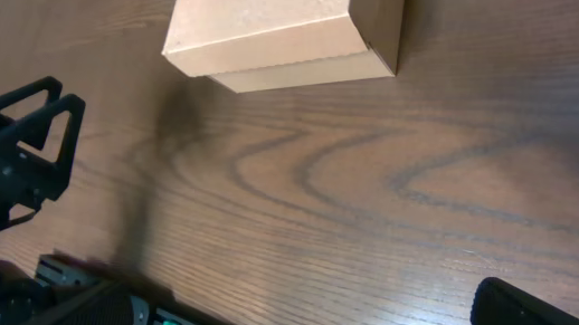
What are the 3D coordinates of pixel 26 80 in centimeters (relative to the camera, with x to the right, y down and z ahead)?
(-59.7, -18.5, 83.8)

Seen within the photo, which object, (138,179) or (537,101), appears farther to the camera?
(138,179)

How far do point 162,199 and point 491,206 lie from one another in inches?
14.61

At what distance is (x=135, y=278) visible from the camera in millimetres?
458

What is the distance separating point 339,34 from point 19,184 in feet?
0.912

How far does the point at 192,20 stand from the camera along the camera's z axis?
33.5 cm

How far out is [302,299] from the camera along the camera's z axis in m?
0.321

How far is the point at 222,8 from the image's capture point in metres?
0.315

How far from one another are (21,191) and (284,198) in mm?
223

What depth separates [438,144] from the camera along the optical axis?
0.287 m

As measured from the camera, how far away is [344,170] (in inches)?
12.95

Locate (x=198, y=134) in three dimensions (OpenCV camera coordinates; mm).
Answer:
(-113, -34, 456)

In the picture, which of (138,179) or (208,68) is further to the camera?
(138,179)

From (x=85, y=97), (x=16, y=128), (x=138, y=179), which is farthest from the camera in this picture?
(x=85, y=97)

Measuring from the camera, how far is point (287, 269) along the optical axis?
0.337 meters

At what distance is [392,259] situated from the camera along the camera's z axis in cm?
28.5

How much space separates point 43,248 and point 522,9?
730mm

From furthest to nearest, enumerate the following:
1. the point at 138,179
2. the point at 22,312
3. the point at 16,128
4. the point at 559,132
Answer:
the point at 138,179 → the point at 22,312 → the point at 16,128 → the point at 559,132

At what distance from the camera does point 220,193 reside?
40.9 cm

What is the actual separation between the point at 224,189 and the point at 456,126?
24.7cm

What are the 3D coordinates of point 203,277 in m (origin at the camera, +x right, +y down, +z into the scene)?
(-0.093, 0.125, 0.393)

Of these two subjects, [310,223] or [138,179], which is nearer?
[310,223]

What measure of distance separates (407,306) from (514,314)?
0.214 m
